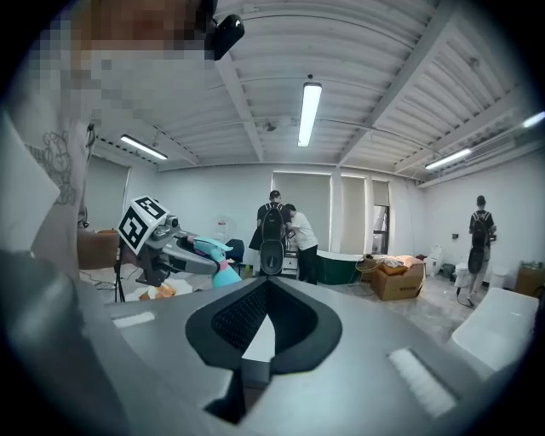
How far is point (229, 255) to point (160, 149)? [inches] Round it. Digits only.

125

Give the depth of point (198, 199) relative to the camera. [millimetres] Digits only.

3300

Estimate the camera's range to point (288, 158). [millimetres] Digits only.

2935

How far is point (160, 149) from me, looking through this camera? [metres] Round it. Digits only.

2.45

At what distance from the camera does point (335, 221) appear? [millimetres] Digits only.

2932

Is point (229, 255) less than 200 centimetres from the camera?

no

